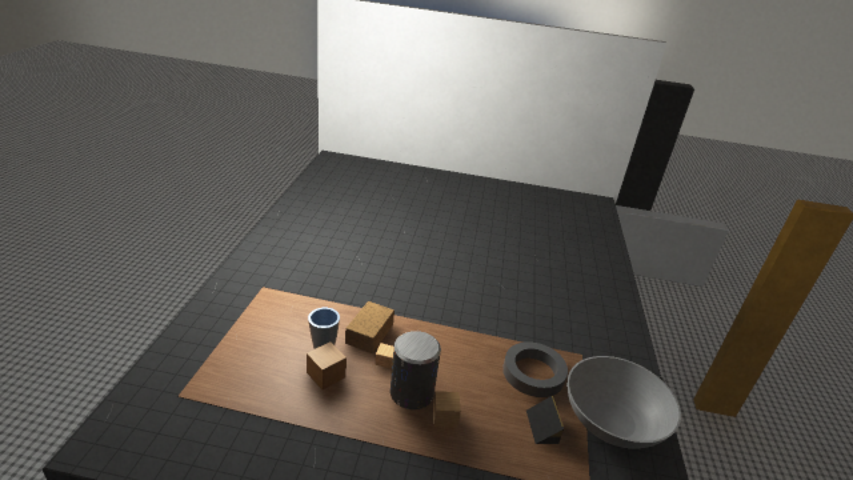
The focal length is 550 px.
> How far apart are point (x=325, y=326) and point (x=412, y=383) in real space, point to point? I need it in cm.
about 22.0 cm
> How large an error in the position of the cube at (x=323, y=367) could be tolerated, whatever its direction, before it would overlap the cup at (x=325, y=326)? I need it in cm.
about 1.2 cm
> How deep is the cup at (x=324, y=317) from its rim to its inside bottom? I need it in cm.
about 6.9 cm
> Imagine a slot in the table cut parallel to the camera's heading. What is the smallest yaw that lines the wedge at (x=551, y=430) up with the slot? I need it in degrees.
about 8 deg
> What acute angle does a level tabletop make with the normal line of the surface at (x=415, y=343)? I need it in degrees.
about 90 deg
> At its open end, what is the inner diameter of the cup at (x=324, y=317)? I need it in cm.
about 4.6 cm
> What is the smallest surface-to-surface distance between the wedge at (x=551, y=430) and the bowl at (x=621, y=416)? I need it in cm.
about 2.3 cm
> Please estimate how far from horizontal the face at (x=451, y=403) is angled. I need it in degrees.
about 1 deg
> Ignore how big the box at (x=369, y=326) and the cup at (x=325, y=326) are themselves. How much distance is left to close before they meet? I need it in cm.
about 1.5 cm
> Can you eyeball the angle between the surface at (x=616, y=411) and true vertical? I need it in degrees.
about 89 deg
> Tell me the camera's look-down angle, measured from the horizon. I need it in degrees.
about 32 deg
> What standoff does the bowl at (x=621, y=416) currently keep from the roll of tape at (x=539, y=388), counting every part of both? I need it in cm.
about 2.1 cm
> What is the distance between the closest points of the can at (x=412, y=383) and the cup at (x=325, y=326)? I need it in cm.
about 12.2 cm
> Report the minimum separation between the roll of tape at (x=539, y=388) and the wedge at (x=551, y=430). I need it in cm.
about 2.8 cm
